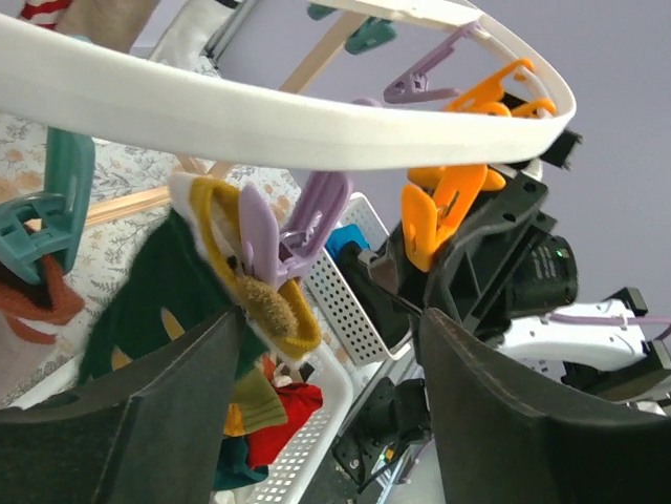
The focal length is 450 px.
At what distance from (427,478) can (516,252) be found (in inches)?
25.25

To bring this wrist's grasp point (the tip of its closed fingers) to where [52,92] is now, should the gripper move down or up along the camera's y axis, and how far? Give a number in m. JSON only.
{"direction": "up", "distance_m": 0.051}

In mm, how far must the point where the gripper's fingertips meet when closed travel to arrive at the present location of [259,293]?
36

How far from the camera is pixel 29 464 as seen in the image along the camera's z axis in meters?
0.049

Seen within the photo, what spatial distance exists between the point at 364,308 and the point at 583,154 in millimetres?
440

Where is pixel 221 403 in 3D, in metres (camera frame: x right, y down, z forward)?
(-0.032, 0.042, 0.124)

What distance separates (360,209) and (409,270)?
68.6 cm

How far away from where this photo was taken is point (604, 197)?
732 mm

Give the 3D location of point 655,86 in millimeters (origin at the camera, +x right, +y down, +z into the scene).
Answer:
(466, -240, 649)

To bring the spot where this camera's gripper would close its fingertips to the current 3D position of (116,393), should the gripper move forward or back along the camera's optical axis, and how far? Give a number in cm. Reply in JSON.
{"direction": "back", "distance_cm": 7.2}

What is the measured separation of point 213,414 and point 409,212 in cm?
10.9

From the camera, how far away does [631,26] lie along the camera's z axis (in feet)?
2.085

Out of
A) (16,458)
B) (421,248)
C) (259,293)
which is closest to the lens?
(16,458)

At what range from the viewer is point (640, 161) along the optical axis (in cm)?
69.0

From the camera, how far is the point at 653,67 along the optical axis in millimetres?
641

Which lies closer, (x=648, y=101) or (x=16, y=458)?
(x=16, y=458)

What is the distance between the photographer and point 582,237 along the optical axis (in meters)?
0.771

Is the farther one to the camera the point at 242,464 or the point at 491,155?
the point at 242,464

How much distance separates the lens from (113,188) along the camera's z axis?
638 mm

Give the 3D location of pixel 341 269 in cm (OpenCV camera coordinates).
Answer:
(1.1, 3.1, 81.3)

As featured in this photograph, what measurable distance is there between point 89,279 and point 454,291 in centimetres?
48.4

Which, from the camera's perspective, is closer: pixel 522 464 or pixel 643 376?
pixel 522 464

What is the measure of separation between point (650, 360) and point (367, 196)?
0.597 metres

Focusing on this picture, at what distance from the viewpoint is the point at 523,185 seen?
0.860 feet

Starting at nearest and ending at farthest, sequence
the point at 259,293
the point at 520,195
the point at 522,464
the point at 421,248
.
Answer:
the point at 522,464, the point at 259,293, the point at 421,248, the point at 520,195

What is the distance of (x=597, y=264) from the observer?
2.543ft

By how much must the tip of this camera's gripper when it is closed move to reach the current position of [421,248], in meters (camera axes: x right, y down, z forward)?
(0.038, -0.022, 0.039)
